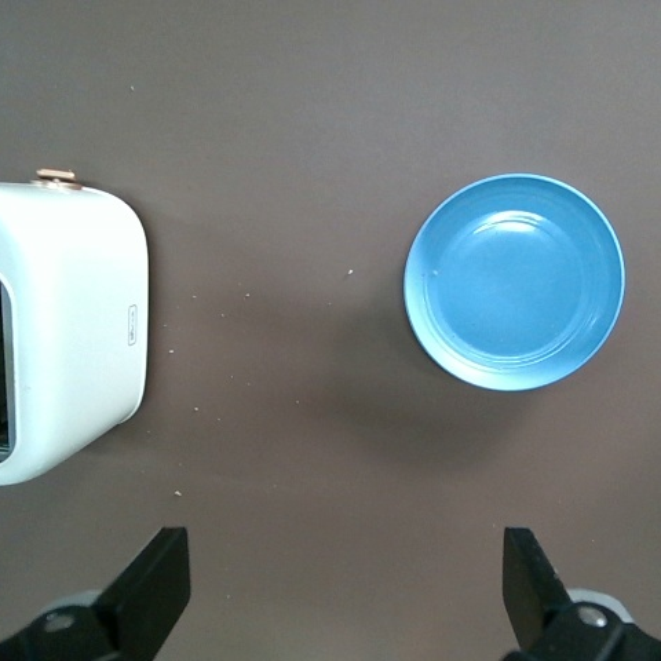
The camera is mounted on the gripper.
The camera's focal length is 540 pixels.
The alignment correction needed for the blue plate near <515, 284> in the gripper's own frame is 13.5 cm right and 8.1 cm up.
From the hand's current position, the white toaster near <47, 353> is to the left.
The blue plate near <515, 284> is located 38.1 cm from the end effector's fingertips.
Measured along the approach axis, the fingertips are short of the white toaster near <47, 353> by 21.8 cm.
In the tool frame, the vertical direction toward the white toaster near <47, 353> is up.
